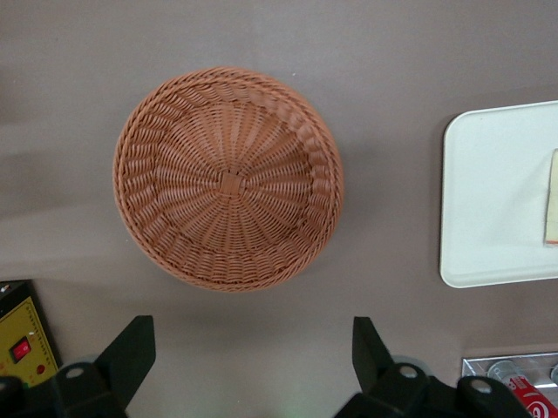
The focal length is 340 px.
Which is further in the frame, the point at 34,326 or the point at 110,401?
the point at 34,326

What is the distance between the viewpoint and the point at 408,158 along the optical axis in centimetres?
46.7

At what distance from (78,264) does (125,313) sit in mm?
107

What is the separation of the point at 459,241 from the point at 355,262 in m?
0.158

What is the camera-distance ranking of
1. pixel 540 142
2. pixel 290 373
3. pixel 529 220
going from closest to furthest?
pixel 540 142 → pixel 529 220 → pixel 290 373

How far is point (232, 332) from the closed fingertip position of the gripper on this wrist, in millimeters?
432

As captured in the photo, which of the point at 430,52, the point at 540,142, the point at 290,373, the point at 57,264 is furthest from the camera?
the point at 290,373

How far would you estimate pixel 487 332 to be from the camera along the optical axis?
55.9 cm

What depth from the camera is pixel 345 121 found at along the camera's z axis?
45.2 centimetres

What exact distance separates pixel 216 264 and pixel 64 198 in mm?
244

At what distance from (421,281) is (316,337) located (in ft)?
0.638

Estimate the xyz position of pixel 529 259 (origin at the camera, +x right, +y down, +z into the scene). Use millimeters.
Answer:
(381, 71, 515)

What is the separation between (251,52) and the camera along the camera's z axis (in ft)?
1.398

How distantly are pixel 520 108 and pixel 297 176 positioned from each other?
1.002 feet

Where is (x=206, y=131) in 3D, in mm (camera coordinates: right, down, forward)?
(-99, -109, 445)

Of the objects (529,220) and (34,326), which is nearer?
(529,220)

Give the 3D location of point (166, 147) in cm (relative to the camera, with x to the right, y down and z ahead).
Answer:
(-15.3, -8.9, 45.3)

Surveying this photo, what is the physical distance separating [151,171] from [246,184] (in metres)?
0.130

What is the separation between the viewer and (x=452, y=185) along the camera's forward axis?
1.567ft

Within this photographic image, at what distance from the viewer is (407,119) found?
1.477 feet

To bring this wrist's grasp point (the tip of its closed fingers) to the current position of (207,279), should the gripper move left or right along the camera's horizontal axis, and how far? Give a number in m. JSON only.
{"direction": "left", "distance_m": 0.091}

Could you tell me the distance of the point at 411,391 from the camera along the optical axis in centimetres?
9.5

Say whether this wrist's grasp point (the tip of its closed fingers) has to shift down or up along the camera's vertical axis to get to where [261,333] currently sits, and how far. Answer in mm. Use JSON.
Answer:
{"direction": "down", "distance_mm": 149}

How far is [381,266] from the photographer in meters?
0.522

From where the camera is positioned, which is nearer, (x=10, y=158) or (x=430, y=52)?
(x=430, y=52)

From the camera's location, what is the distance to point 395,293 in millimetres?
537

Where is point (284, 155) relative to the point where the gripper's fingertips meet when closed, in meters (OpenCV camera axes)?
(0.017, -0.130, 0.288)
